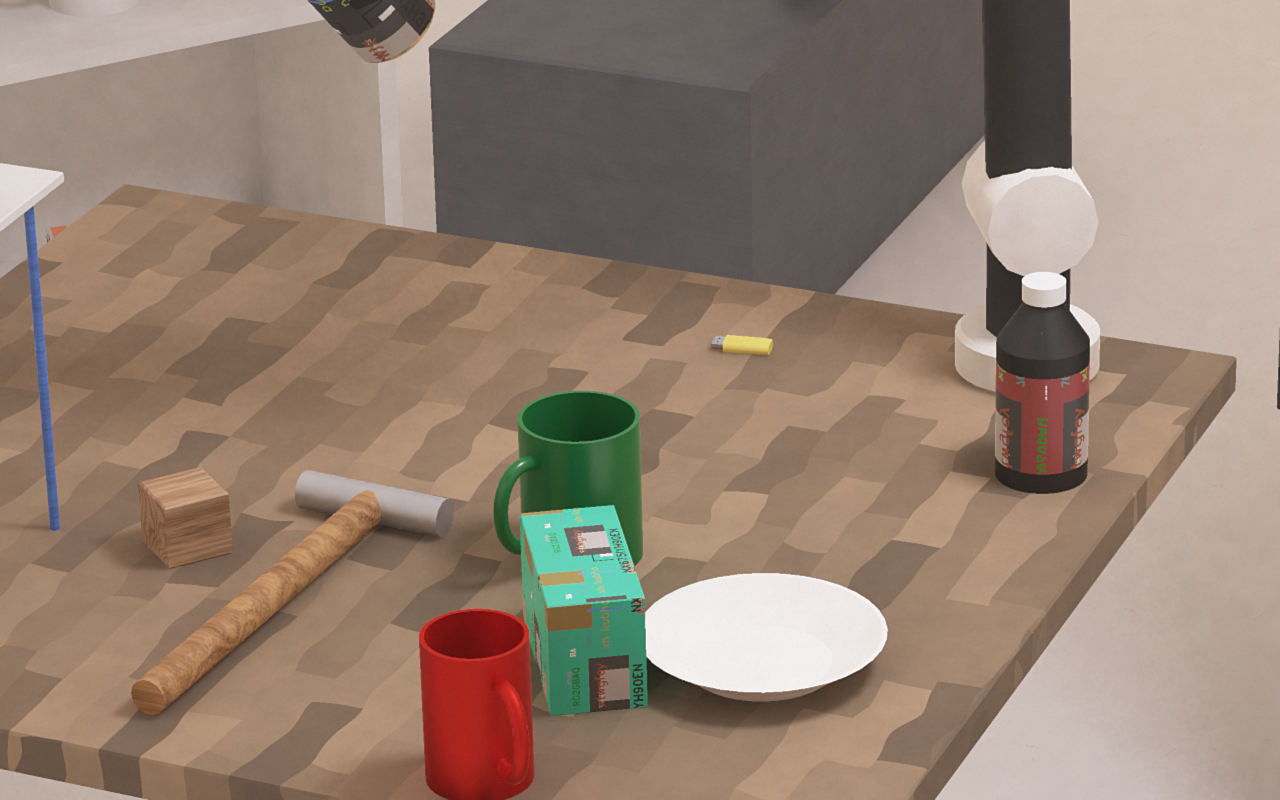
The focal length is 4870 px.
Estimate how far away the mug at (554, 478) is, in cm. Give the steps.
Real size ≈ 9.7 cm
Endpoints: (501, 478), (640, 478)
Size in the image = 640 − 501 = 139 px
Depth = focal length × real size / size in the image = 4870 × 9.7 / 139 = 339.8 cm
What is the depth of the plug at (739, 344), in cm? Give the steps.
Real size ≈ 4.5 cm
Endpoints: (712, 342), (772, 347)
Size in the image = √((772 − 712)² + (347 − 342)²) = 60 px
Depth = focal length × real size / size in the image = 4870 × 4.5 / 60 = 365.2 cm
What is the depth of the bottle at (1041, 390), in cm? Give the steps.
Real size ≈ 15.5 cm
Endpoints: (1040, 493), (1044, 272)
Size in the image = √((1044 − 1040)² + (493 − 272)²) = 221 px
Depth = focal length × real size / size in the image = 4870 × 15.5 / 221 = 341.6 cm
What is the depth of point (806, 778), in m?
3.01
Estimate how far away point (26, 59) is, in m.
4.25
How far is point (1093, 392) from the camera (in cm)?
350.1
